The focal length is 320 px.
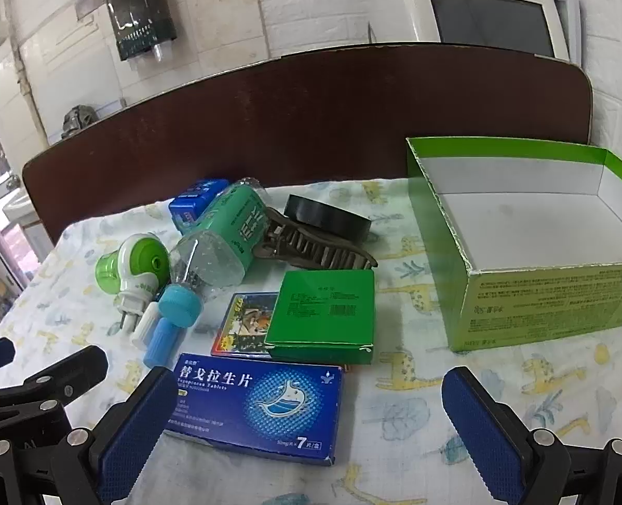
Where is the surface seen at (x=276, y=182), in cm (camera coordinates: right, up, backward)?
(-3.9, 7.9, -35.6)

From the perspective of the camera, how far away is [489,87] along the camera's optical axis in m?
0.261

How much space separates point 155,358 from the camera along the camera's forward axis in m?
0.199

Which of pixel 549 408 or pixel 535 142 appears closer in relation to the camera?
pixel 549 408

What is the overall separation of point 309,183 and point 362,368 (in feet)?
0.736

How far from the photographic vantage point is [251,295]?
9.15 inches

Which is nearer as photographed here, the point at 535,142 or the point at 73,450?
the point at 73,450

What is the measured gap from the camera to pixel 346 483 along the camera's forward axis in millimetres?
128

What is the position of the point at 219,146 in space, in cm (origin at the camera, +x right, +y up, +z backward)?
(-10.1, 12.0, -33.6)

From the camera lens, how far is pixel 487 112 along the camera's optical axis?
0.277m

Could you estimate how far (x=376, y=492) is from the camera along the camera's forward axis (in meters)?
0.121

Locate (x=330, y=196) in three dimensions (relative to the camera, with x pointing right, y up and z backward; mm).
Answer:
(21, 59, -339)

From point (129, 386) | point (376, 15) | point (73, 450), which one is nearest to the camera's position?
point (73, 450)

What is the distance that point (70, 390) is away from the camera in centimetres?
9.4

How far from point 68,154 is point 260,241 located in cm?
34.8

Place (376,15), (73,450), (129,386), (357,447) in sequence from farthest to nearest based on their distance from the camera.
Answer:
(376,15) > (129,386) > (357,447) > (73,450)

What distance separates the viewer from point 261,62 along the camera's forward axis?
280 millimetres

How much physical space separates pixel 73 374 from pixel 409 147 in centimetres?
31.0

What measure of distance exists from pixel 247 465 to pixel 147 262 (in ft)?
0.620

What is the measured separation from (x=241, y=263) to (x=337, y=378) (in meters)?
0.124

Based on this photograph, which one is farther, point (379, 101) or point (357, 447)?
point (379, 101)

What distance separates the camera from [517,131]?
11.08 inches

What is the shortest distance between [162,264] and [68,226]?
1.044 feet
